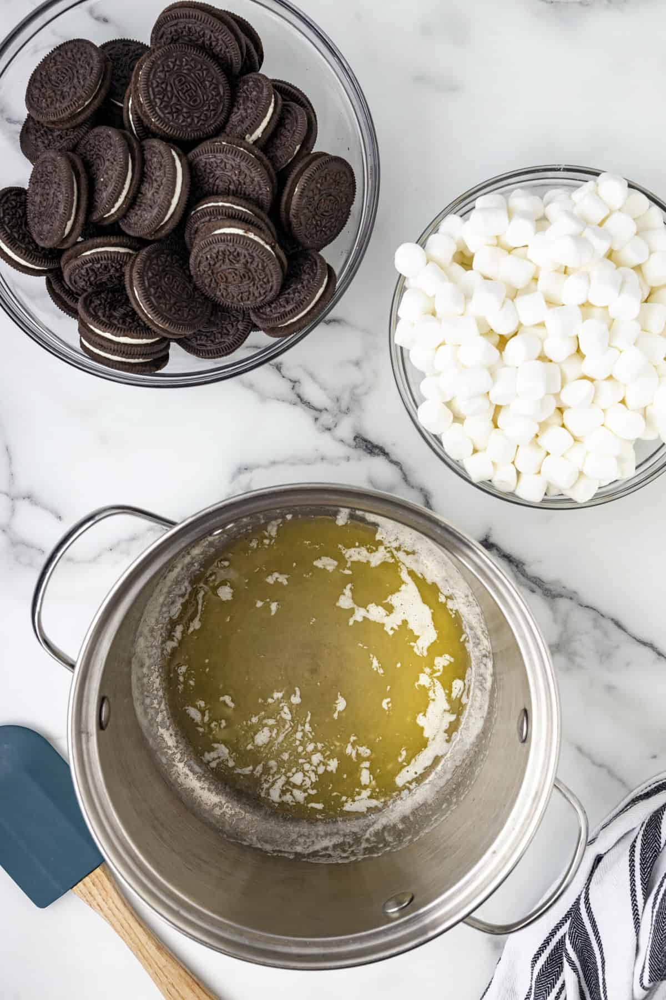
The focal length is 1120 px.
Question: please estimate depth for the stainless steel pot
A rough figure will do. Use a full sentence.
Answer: The estimated depth of the stainless steel pot from the camera is 571 millimetres.

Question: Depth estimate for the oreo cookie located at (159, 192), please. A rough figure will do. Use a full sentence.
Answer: Measured from the camera, the oreo cookie located at (159, 192) is 500 millimetres away.

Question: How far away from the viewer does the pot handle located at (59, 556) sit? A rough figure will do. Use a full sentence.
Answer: The z-distance from the camera to the pot handle located at (59, 556) is 515 millimetres.

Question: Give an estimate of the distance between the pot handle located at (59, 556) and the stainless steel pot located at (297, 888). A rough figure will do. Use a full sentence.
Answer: distance from the pot handle located at (59, 556) to the stainless steel pot located at (297, 888) is roughly 211 millimetres

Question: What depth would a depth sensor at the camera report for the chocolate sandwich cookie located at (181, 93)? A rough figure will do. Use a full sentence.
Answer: From the viewpoint of this photo, the chocolate sandwich cookie located at (181, 93) is 498 millimetres away.

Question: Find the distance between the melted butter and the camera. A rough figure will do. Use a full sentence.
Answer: From where the picture was taken, the melted butter is about 588 millimetres away.

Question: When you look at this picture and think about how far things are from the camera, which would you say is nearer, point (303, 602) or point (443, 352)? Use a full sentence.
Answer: Comparing point (303, 602) with point (443, 352), the nearer to the camera is point (443, 352).

